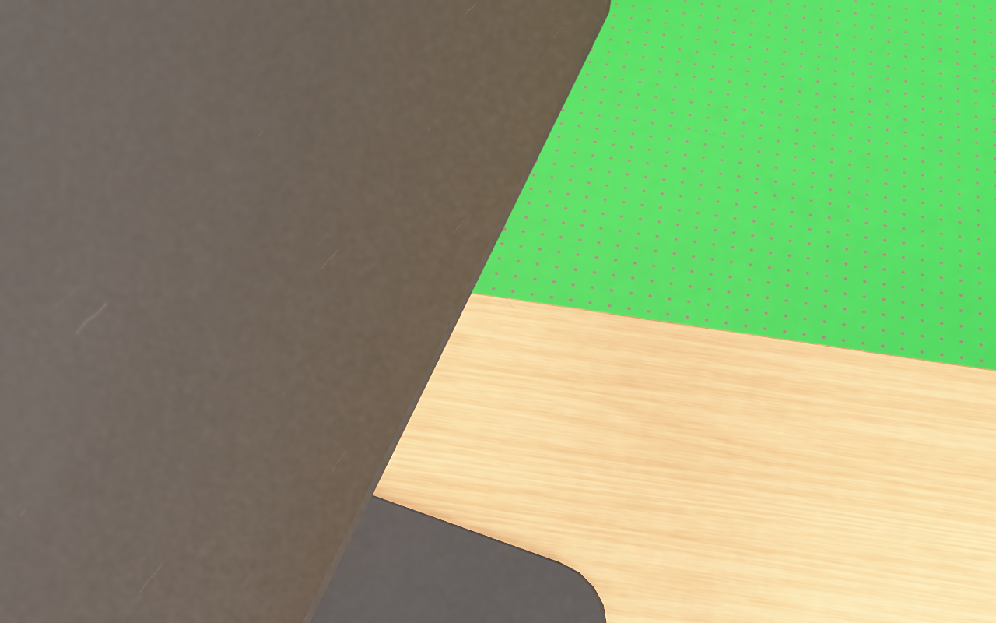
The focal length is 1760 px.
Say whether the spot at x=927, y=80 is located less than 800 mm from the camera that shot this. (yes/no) no
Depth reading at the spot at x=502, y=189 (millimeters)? 611 mm
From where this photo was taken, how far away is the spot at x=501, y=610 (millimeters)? 638 mm
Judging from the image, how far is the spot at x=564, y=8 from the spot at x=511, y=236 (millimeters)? 1067 mm
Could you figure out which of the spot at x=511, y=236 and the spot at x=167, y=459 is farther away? the spot at x=511, y=236
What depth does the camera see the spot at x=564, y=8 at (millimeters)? 614 mm
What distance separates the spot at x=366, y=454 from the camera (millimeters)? 541 mm
